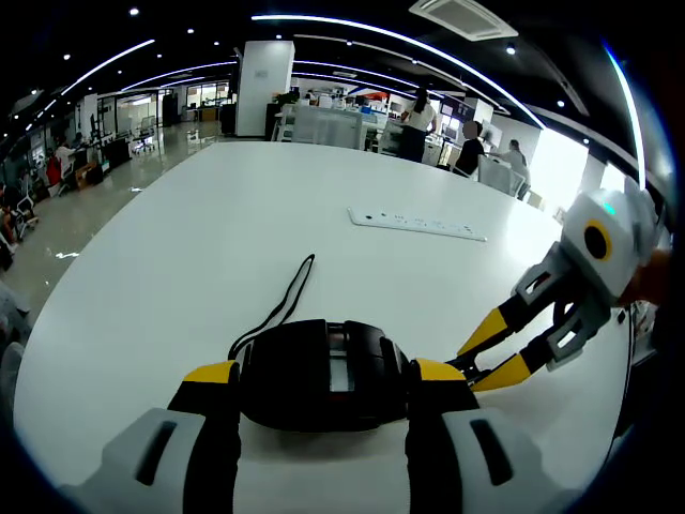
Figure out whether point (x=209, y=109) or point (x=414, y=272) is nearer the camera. point (x=414, y=272)
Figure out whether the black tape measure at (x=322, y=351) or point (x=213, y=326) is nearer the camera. black tape measure at (x=322, y=351)
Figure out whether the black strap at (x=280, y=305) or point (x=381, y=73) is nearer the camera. black strap at (x=280, y=305)
